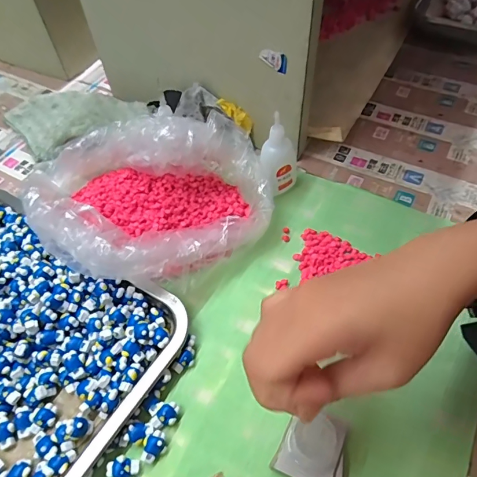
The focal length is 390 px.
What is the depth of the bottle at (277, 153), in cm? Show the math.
Opposite edges: (276, 111), (274, 196)
True size ≈ 8.7 cm
Apparent size = √((276 − 274)² + (196 − 111)²) = 85 px
Depth = focal length × true size ÷ apparent size = 390 × 8.7 ÷ 85 = 39.9 cm
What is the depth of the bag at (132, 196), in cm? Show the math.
Opposite edges: (22, 195), (272, 196)
True size ≈ 24.5 cm
Apparent size = √((272 − 22)² + (196 − 195)²) = 250 px
Depth = focal length × true size ÷ apparent size = 390 × 24.5 ÷ 250 = 38.2 cm
